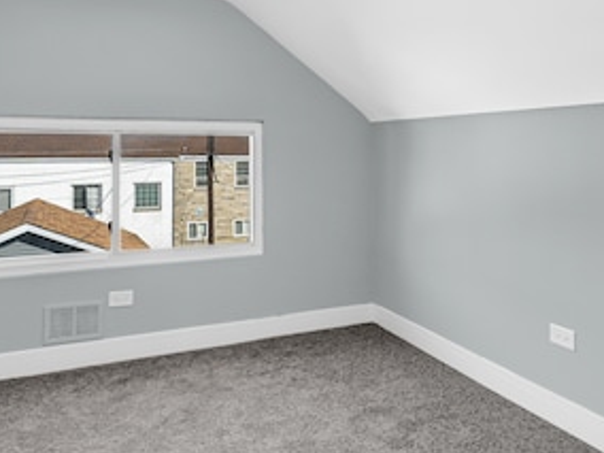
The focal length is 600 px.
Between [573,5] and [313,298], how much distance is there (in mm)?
2795

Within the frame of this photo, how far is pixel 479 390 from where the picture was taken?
3.41 m

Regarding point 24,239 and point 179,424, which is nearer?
point 179,424

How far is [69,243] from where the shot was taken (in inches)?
155

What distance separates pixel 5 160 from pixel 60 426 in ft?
5.29

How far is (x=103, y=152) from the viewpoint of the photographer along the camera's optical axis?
3.84 m

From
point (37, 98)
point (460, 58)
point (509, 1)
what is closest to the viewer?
point (509, 1)

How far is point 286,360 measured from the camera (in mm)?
3876

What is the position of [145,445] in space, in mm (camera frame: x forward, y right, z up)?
(2899, -710, -976)

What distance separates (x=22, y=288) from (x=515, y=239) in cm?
282

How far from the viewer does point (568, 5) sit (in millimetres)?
2132

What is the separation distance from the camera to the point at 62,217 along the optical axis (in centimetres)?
394

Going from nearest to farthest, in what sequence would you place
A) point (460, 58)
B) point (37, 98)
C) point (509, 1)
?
point (509, 1)
point (460, 58)
point (37, 98)

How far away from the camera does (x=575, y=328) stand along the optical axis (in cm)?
288

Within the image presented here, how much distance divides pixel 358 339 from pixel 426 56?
205 cm

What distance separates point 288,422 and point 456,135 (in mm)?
1855

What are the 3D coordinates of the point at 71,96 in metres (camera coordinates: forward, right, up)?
(3.58, -1.40, 0.80)

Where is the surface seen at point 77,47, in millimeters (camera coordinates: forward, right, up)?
(3547, -1365, 1100)

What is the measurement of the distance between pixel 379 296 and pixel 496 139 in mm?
1683

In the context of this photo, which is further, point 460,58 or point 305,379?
point 305,379

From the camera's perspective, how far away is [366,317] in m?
4.57

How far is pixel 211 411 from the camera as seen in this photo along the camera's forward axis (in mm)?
3219
